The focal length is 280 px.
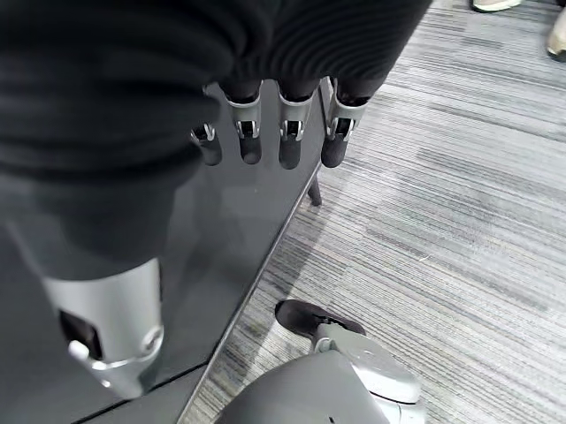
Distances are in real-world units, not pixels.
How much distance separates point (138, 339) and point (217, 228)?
18.9cm

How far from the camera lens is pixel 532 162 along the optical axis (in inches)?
21.05

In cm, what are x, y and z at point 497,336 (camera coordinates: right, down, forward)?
(39.5, 19.0, 47.9)

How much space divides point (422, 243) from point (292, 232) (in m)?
0.27

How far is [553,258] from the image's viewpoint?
0.48 m

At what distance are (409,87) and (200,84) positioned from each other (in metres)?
0.75

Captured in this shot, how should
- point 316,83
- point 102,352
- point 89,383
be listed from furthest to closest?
point 89,383 → point 316,83 → point 102,352

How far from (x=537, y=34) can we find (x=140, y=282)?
0.93 meters

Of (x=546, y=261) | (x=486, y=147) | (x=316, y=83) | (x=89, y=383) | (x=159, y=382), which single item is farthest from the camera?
(x=486, y=147)

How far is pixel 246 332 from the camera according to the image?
1.995 ft

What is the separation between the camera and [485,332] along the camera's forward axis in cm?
48.5

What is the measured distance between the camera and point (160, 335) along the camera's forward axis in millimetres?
90

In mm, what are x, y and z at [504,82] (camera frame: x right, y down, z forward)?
(505, -310, 590)

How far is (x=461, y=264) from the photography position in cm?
52.3

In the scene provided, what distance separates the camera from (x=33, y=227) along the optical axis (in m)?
0.05

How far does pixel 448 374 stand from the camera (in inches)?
19.05

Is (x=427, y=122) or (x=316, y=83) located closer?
(x=316, y=83)

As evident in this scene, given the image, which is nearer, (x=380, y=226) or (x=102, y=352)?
(x=102, y=352)

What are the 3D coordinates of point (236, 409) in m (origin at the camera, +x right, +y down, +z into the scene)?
(-0.017, 0.095, 0.144)

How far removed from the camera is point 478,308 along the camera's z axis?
49.7cm

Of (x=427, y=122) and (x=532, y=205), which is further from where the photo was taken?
(x=427, y=122)

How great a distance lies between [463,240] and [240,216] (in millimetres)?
469

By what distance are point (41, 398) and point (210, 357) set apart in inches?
9.17
